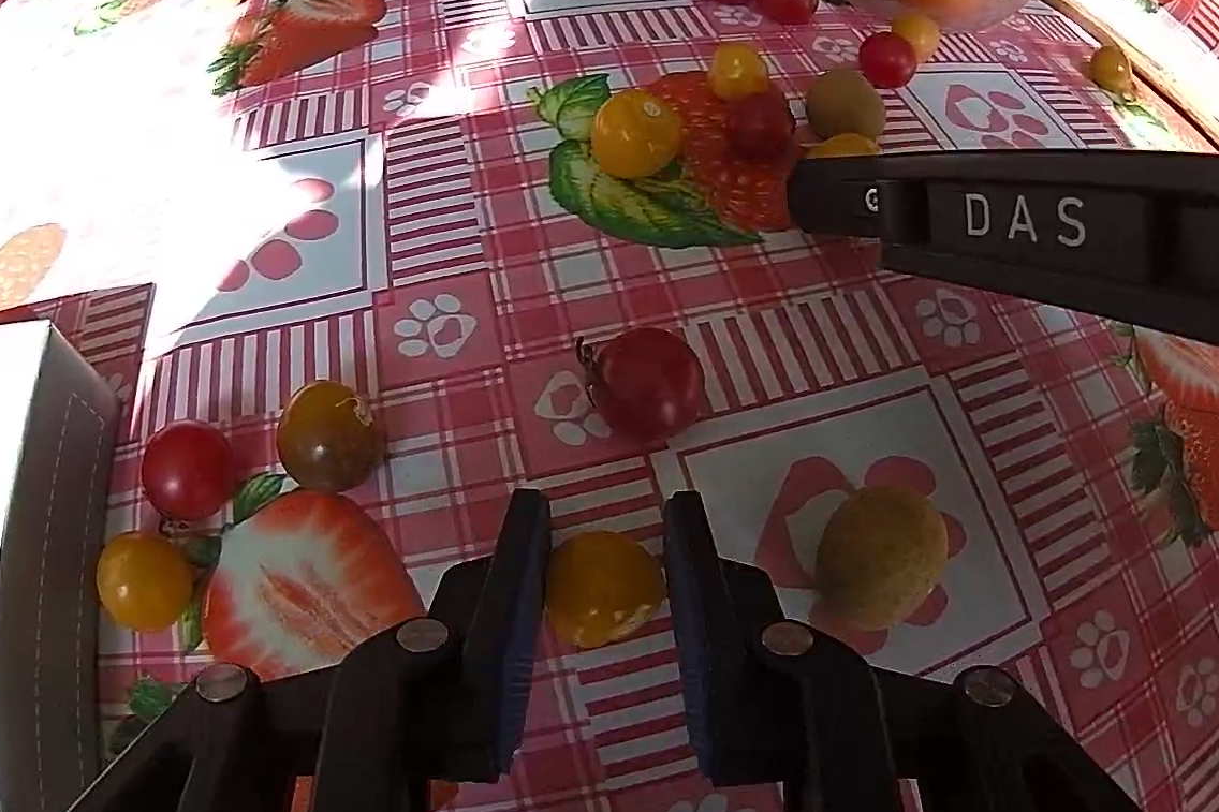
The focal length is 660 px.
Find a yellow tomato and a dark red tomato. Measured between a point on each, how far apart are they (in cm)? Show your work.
Yellow tomato: at (633, 138), depth ≈ 17.4 cm
Dark red tomato: at (186, 462), depth ≈ 11.5 cm
Offset across the image ≈ 12.3 cm
Depth offset = 17.4 − 11.5 = 5.9 cm
Distance = √(offset across the image² + depth offset²) = √(12.3² + 5.9²) = 13.6 cm
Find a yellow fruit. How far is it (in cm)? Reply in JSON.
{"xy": [603, 579], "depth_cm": 10.9}
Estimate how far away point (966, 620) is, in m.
0.116
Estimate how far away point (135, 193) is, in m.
0.182
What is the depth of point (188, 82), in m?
0.217
